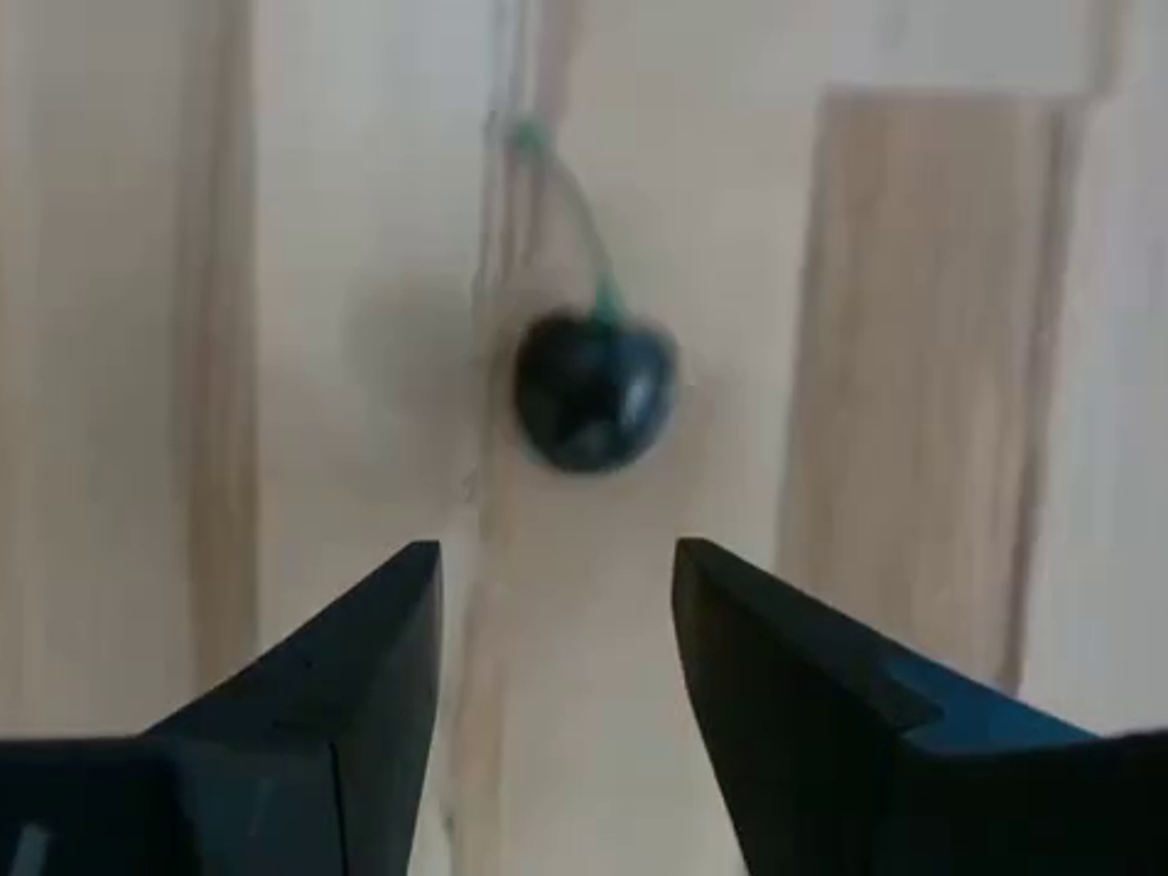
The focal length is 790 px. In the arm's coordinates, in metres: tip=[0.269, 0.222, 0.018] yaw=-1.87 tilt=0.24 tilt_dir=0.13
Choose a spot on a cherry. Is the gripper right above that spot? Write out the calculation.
Cherry: pixel (595, 391)
Spot straight below the gripper: (568, 536)
Offset right in the picture ≈ 0.004 m
Offset up in the picture ≈ 0.024 m
Picture right, in the arm's axes = (cos(yaw), sin(yaw)) = (cos(-1.87), sin(-1.87)) = (-0.295, -0.956)
Picture up, in the arm's axes = (-sin(yaw), cos(yaw)) = (0.956, -0.295)
Move = offset right · picture right + offset up · picture up = 0.004 · (-0.295, -0.956) + 0.024 · (0.956, -0.295) = (0.022, -0.011) m
Goal = tip + move = (0.269, 0.222) + (0.022, -0.011) = (0.291, 0.211) m
Distance to move = √(0.022² + (-0.011)²) = 0.025 m
Lined up (within 0.02 m)? 0.025 ≥ 0.02, so no
